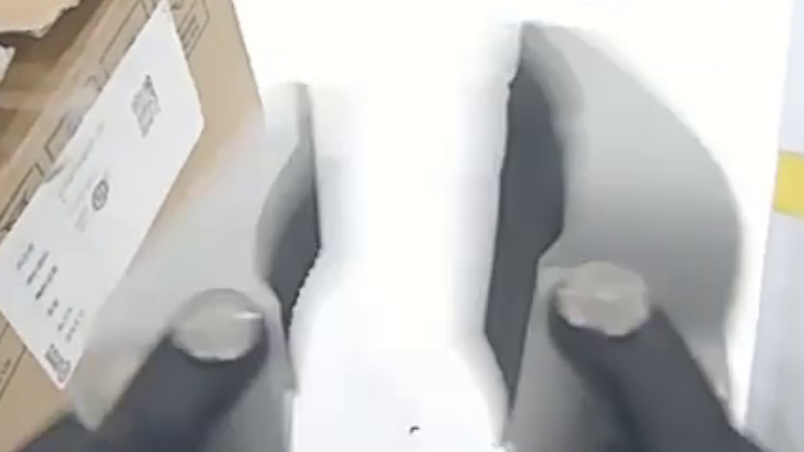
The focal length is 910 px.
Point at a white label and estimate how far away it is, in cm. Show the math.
Location: (85, 223)
Endpoints: (22, 334), (179, 40)
Size in the image = sqrt((179 - 22)^2 + (334 - 40)^2) = 333 px
True size: about 12.3 cm
Distance from the camera = focal length * true size / size in the image = 910 * 12.3 / 333 = 33.6 cm
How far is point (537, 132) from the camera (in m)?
0.108
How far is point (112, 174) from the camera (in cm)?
31.9
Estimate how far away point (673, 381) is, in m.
0.080
